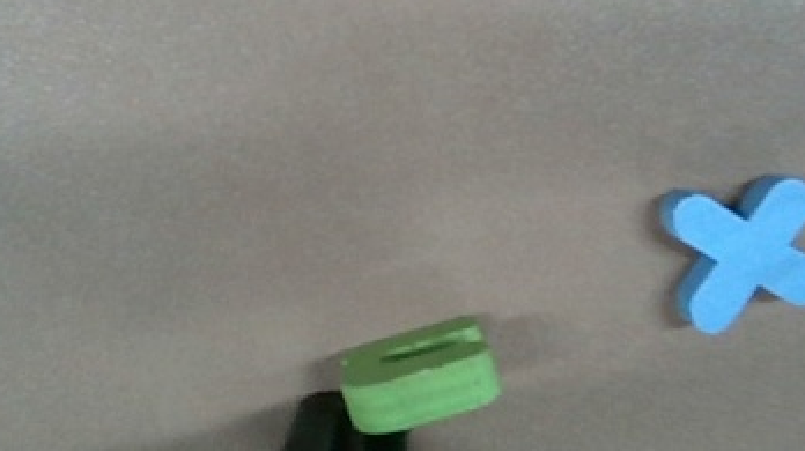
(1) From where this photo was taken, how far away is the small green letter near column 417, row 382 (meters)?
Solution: It's roughly 0.135 meters from the lens.
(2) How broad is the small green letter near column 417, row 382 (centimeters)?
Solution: 2.4 centimeters, roughly.
